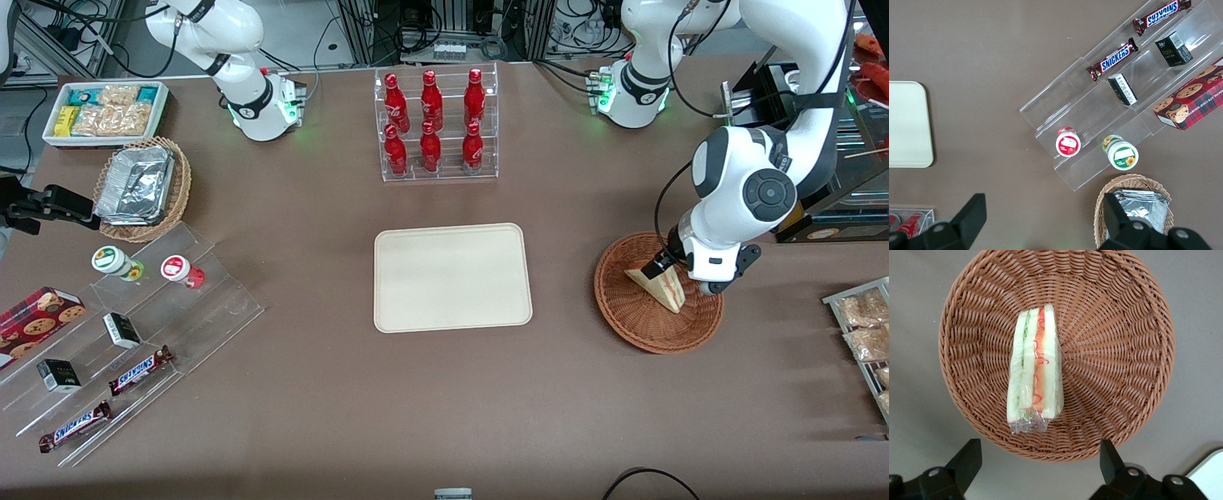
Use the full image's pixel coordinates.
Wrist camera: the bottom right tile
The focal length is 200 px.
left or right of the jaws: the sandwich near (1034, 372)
Confirmed: left.
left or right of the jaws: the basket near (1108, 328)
Confirmed: right.
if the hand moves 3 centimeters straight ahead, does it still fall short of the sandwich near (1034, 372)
yes
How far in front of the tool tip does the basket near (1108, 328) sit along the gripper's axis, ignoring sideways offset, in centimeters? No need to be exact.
Roughly 13 centimeters ahead of the tips.
